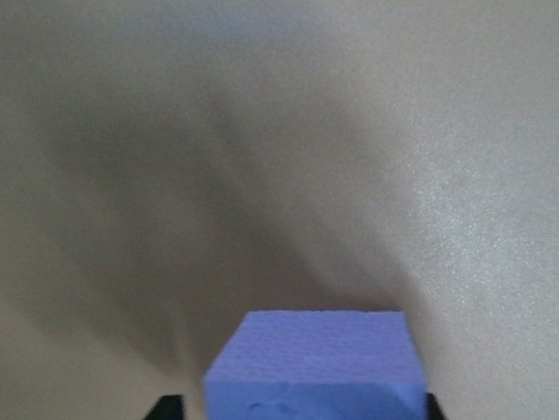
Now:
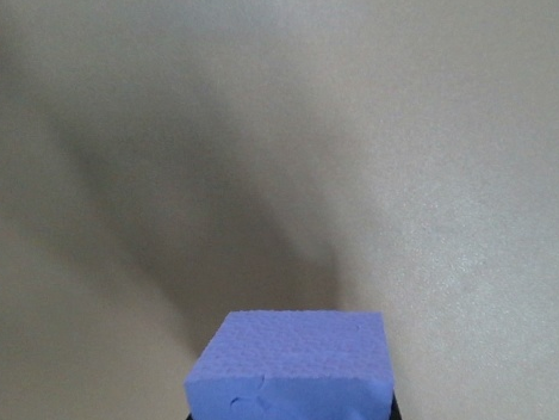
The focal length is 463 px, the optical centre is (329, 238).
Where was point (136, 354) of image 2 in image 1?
[56, 249]
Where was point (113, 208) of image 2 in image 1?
[8, 52]
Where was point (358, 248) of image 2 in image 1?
[332, 87]
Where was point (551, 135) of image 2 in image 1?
out of view
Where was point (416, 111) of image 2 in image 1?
out of view
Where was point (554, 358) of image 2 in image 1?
out of view
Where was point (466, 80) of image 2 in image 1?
out of view
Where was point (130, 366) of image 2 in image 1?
[50, 266]
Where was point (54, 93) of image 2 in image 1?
out of view
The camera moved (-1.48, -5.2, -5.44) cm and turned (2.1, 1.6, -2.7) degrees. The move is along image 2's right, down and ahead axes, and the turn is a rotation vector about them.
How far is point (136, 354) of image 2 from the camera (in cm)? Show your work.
Match in image 1: (56, 249)
Lens distortion: small
With the camera's turn undone = (56, 249) rotated by (-2.1, -1.6, 2.7) degrees = (37, 253)
Disparity in y = 253 - 354 = -101 px
Pixels from centre = 253 - 238 = 15 px
Depth = (focal length · move down - pixels from centre · move ahead) / disparity = (463 · (-5.2) - 15 · (-5.44)) / (-101) = (-2407.6 - (-81.6)) / (-101) = -2326 / (-101) = 23.0 cm
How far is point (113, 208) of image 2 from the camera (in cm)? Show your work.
Match in image 1: (8, 52)
Lens distortion: small
With the camera's turn undone = (8, 52) rotated by (-2.1, -1.6, 2.7) degrees = (2, 53)
Disparity in y = 53 - 208 = -155 px
Pixels from centre = 53 - 238 = -185 px
Depth = (focal length · move down - pixels from centre · move ahead) / disparity = (463 · (-5.2) - (-185) · (-5.44)) / (-155) = (-2407.6 - 1006.4) / (-155) = -3414 / (-155) = 22.0 cm
